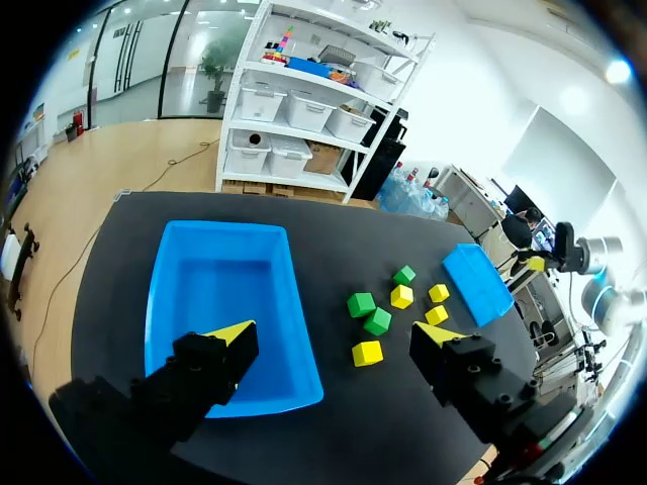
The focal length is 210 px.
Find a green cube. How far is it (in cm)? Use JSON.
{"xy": [360, 303], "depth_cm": 31.2}
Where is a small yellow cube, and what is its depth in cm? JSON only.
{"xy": [437, 315], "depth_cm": 35.9}
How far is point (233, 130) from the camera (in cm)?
118.2
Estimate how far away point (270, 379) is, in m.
0.21
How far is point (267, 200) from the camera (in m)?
0.42
